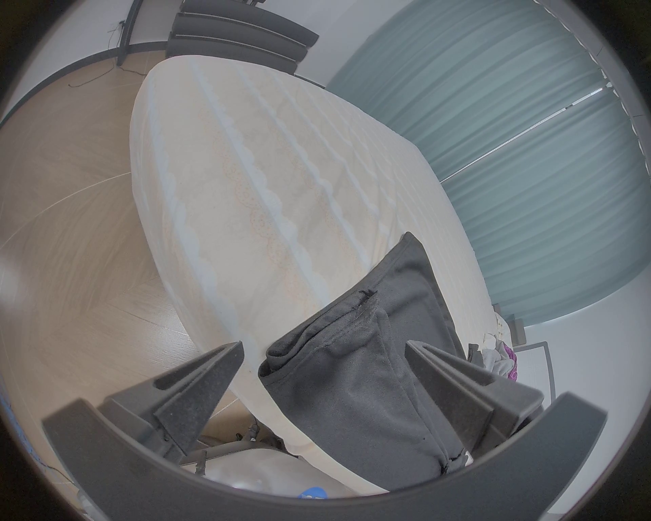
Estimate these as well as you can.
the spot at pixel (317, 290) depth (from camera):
151 millimetres
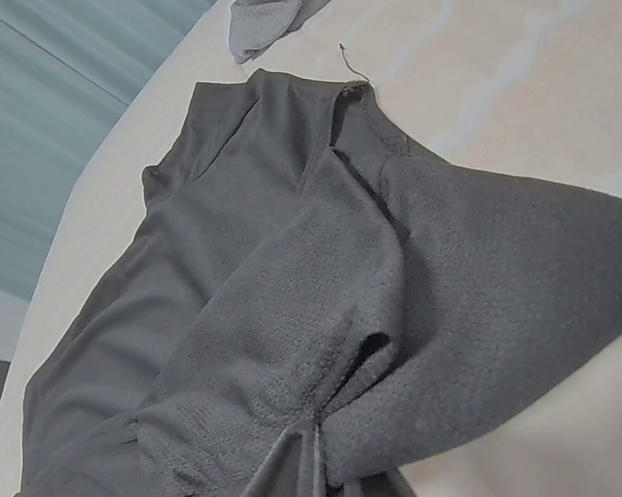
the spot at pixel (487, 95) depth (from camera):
146 millimetres
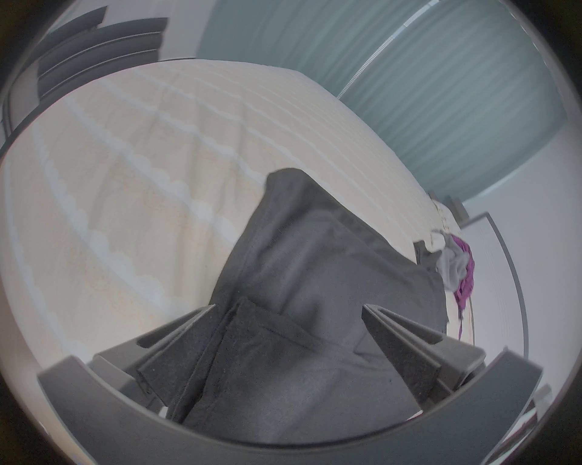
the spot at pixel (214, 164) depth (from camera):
151 millimetres
